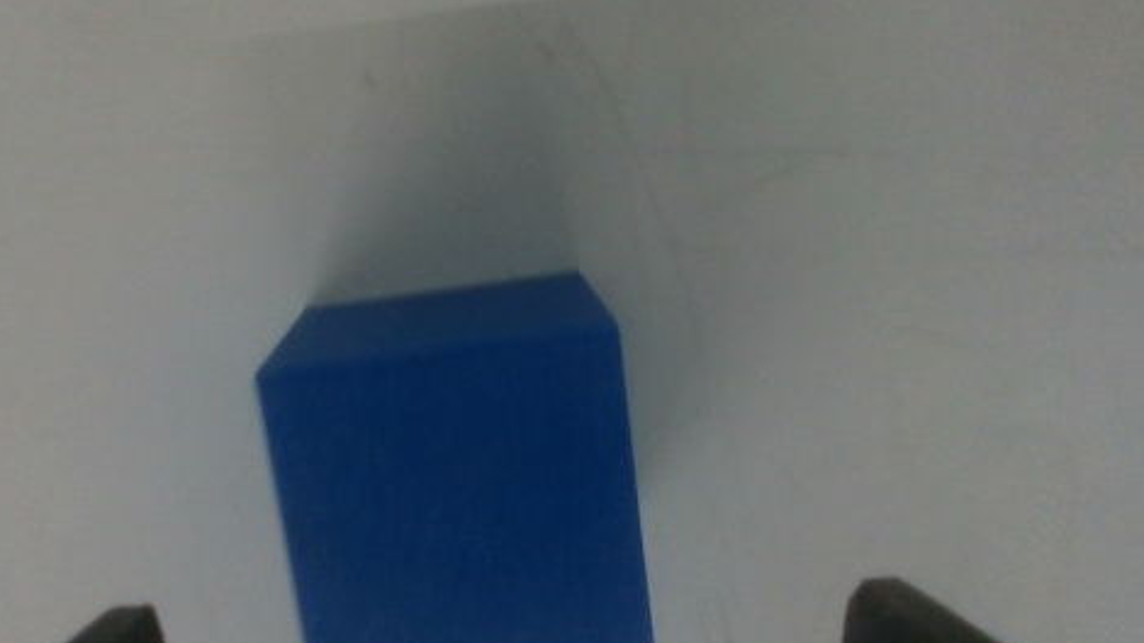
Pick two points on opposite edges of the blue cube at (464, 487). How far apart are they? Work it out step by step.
Physical span ≈ 4.8 cm
Edge pixels: (280, 514), (632, 464)
Span in the image = √((632 - 280)² + (514 - 464)²) = 356 px
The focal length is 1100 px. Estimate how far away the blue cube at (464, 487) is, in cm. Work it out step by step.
Distance = focal length · physical span / span in the image = 1100 · 4.8 / 356 = 14.8 cm
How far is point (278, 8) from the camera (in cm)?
17.7
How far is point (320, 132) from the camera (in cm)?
18.1
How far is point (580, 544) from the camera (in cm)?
14.9
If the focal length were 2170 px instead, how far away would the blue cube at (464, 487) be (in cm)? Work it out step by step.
Distance = focal length · physical span / span in the image = 2170 · 4.8 / 356 = 29.3 cm
